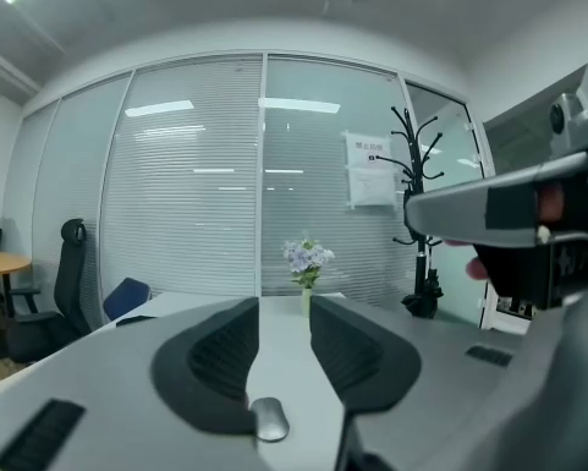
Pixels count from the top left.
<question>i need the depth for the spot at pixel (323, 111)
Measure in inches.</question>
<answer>39.3 inches</answer>
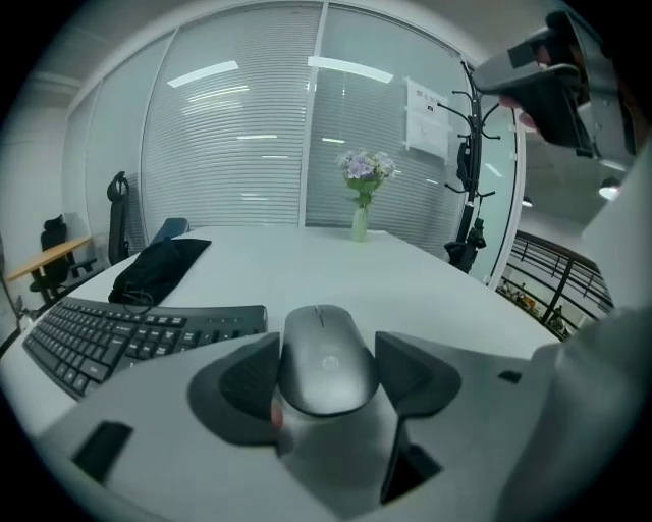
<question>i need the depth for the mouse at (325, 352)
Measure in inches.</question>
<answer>3.0 inches</answer>
